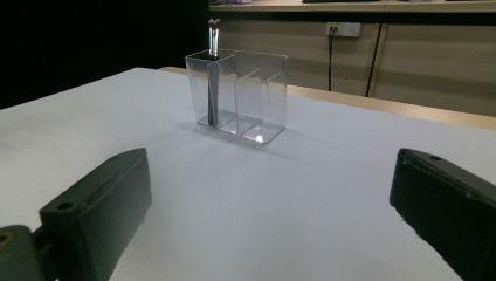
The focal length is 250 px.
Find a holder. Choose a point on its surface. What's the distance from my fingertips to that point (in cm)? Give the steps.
Where the fingertips would meet: pixel (267, 154), depth ≈ 11.2 cm
Holder: pixel (238, 82), depth ≈ 30.3 cm
Forward = object depth − fingertip depth = 30.3 − 11.2 = 19.1 cm
Right of the fingertips ≈ -2.0 cm
Down from the fingertips ≈ -7.5 cm
Distance = √(forward² + right² + down²) = √(19.1² + (-2.0)² + (-7.5)²) = 20.6 cm
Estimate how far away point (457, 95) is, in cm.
120.1
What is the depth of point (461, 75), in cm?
116.3
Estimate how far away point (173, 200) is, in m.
0.252
